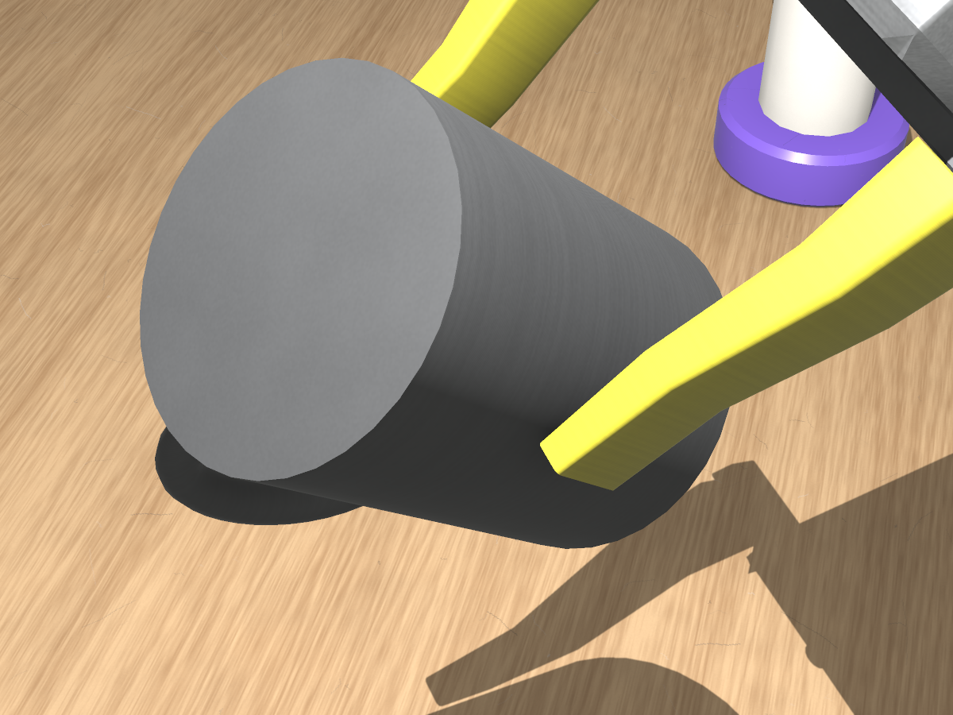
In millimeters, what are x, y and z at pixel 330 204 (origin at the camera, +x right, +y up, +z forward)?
(-25, 26, 250)

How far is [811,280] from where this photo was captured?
0.232m

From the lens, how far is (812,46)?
0.770 m

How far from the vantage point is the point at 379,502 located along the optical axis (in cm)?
26.3

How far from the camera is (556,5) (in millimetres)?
293

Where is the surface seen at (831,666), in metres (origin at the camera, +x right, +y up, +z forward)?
(0.145, -0.126, 0.595)

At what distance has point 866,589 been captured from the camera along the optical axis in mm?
623

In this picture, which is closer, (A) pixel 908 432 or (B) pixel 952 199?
(B) pixel 952 199

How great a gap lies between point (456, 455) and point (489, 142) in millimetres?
54

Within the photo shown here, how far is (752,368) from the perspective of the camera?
24.6cm

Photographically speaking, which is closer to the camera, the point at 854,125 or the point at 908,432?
the point at 908,432

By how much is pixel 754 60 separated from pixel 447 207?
0.734 m

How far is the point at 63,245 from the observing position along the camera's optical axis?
79.3 cm

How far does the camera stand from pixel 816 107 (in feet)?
2.602

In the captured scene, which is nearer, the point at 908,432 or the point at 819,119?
the point at 908,432

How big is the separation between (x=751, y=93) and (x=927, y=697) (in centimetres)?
38.3

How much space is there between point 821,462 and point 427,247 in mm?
478
